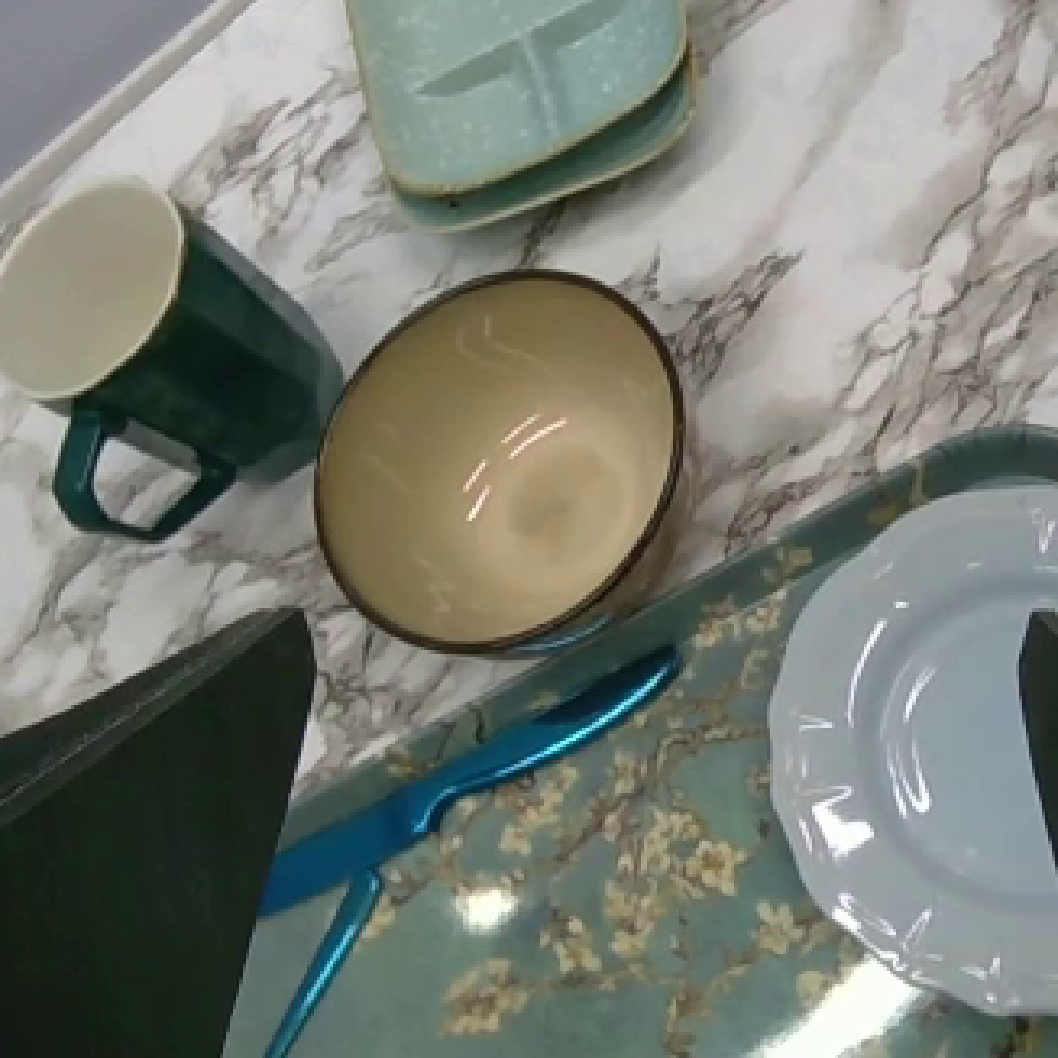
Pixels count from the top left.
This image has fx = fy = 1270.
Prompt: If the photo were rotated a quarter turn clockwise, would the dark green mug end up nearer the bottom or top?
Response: Top.

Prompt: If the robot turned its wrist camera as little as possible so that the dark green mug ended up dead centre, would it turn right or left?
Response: Left.

